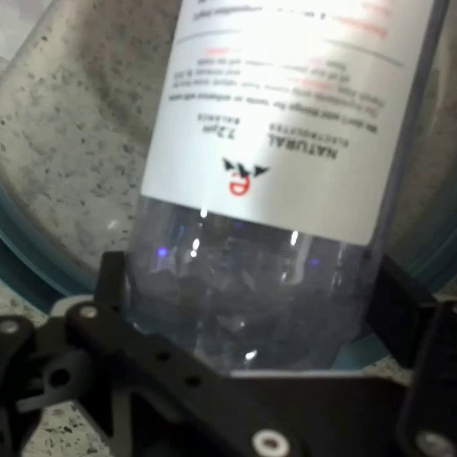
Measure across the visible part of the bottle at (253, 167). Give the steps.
True size ≈ 7.2 cm
Opposite edges: (150, 144), (392, 199)
Size in pixels = sqrt((392 - 150)^2 + (199 - 144)^2) = 248 px
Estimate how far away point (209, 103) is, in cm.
12.6
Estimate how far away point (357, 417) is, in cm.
8.5
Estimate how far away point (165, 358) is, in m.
0.093
